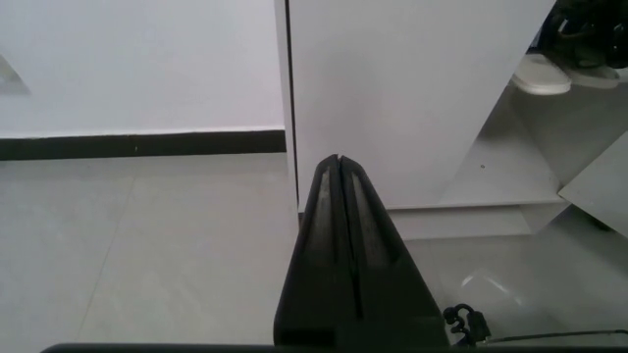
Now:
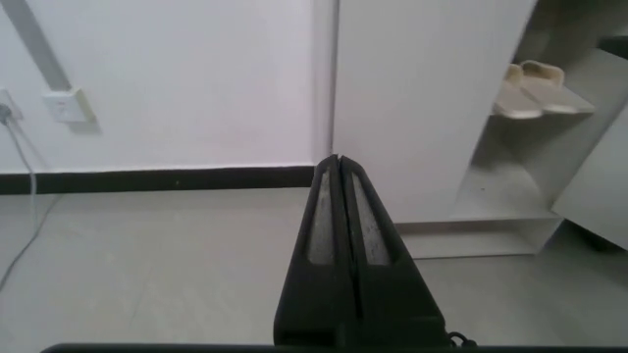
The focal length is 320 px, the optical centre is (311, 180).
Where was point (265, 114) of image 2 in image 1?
[227, 69]
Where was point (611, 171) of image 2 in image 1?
out of view
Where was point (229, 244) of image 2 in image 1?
[192, 223]
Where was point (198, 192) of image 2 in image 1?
[159, 160]
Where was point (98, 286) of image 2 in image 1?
[45, 273]
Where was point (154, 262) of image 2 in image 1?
[108, 244]
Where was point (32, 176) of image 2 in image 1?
out of view
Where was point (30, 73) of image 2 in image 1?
out of view
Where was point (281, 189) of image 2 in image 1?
[254, 156]
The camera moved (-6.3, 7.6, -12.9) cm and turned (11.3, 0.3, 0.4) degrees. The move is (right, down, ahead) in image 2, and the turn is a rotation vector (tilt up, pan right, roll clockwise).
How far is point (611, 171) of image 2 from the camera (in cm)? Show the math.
Match in image 1: out of view, so can't triangulate
Depth ~ 59.8 cm
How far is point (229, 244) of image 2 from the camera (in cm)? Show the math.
Match in image 1: (192, 223)
Lens distortion: small
Without the rotation = (192, 223) rotated by (-11.3, -0.3, -0.4) degrees = (185, 291)
Disparity in y = 291 - 244 = 47 px
Pixels from centre = 291 - 180 = 111 px
Depth = (focal length * move down - pixels from centre * move ahead) / disparity = (320 * 7.6 - 111 * (-12.9)) / 47 = (2432 - (-1431.9)) / 47 = 3863.9 / 47 = 82.2 cm
